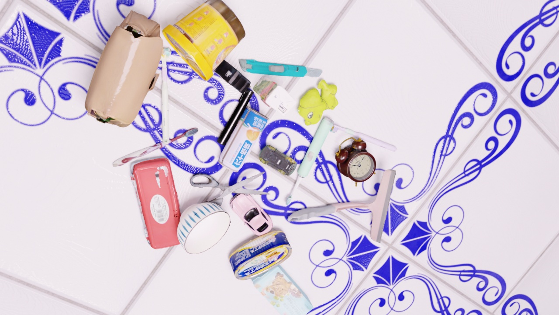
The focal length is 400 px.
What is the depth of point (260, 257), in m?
0.915
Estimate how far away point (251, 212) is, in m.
0.906
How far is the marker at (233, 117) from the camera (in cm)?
85.2
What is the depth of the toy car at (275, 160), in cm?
89.9
